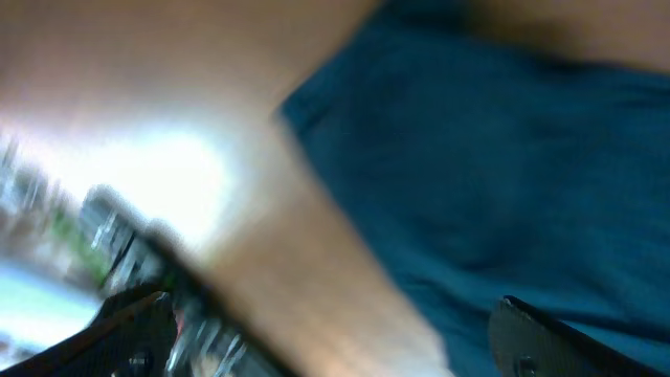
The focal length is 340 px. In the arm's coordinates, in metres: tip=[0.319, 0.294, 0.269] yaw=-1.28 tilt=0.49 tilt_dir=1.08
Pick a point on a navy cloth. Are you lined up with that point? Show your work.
Navy cloth: pixel (487, 148)
Where the gripper would land: (426, 198)
Error right in the image ≈ 0.055 m
Error up in the image ≈ 0.051 m
Image right, in the arm's axes = (cos(yaw), sin(yaw)) = (cos(-1.28), sin(-1.28)) = (0.287, -0.958)
Image up, in the arm's axes = (-sin(yaw), cos(yaw)) = (0.958, 0.287)
Move = error right × image right + error up × image up = 0.055 × (0.287, -0.958) + 0.051 × (0.958, 0.287) = (0.065, -0.038) m
New position = tip + move = (0.319, 0.294) + (0.065, -0.038) = (0.384, 0.256) m
Length of the move = √(0.065² + (-0.038)²) = 0.075 m
Lined up (within 0.02 m)? 0.075 ≥ 0.02, so no
